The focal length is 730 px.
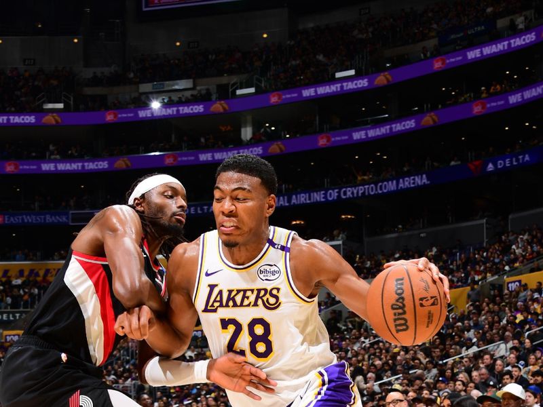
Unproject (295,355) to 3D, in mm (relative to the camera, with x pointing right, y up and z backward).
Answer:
(129, -819, -3934)

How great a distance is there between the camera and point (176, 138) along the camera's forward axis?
38812 mm

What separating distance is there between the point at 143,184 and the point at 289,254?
1128mm

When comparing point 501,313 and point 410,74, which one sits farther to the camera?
point 410,74

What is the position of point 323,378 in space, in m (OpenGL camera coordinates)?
(0.28, -0.94, -3.93)

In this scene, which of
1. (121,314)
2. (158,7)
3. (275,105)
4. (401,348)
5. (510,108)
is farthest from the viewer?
(158,7)

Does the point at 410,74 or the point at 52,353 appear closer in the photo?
the point at 52,353

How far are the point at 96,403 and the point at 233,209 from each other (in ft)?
4.13

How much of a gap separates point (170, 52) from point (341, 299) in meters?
38.8

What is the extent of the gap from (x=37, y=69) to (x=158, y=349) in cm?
3938

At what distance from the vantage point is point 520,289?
18.3 meters

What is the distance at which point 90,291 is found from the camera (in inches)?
161

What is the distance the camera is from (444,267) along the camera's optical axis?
24.9m

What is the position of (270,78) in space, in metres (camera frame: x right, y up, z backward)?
(-0.05, 6.14, -35.88)

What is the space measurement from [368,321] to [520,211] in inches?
1039

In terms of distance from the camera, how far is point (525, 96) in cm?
2734

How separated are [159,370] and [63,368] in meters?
0.58

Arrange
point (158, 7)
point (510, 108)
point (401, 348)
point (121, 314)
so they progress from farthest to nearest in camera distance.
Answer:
point (158, 7), point (510, 108), point (401, 348), point (121, 314)

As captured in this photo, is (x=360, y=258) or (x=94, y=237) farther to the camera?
(x=360, y=258)

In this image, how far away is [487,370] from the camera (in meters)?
12.5

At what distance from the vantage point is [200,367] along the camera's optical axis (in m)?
4.18

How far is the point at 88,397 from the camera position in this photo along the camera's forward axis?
3.89m

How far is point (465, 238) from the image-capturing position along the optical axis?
95.1ft
